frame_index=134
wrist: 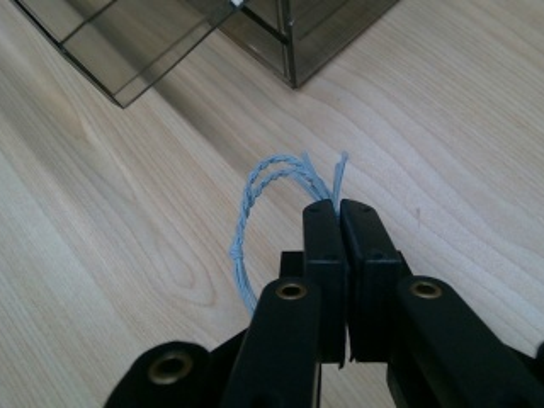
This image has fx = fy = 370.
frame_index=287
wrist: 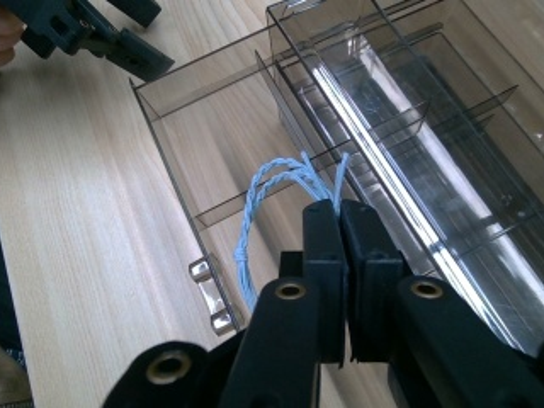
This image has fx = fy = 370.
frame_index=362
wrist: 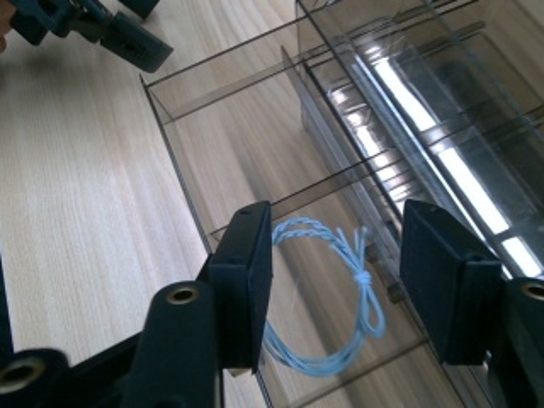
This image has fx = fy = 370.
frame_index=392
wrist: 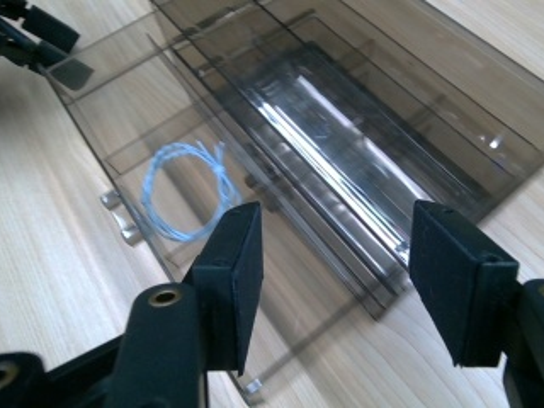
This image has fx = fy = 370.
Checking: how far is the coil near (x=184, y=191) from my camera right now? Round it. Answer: 30 centimeters
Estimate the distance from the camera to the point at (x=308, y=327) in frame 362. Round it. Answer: 22 centimeters
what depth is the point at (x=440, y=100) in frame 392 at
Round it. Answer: 25 centimeters
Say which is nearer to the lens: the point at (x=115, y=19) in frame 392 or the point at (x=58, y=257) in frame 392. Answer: The point at (x=58, y=257) in frame 392
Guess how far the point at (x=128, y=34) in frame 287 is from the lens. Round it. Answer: 24 centimeters
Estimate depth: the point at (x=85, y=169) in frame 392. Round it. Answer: 32 centimeters
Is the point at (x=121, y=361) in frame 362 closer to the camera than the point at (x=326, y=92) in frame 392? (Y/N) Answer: Y
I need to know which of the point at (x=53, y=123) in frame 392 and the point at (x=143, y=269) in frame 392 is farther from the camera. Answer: The point at (x=53, y=123) in frame 392
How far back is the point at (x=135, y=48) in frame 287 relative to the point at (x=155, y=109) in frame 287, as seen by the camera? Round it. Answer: 4 centimeters
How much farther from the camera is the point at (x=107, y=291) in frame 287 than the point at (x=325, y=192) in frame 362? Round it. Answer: 9 centimeters
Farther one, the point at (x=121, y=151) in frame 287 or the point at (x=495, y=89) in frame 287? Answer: The point at (x=121, y=151) in frame 287
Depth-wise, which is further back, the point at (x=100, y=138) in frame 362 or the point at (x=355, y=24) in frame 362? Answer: The point at (x=100, y=138) in frame 362
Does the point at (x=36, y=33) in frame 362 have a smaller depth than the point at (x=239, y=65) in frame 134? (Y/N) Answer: N
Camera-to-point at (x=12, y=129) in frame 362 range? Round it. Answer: 29 centimeters
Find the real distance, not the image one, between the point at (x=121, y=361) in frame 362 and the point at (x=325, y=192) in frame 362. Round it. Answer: 11 centimeters
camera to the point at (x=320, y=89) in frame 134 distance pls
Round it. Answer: 21 centimeters
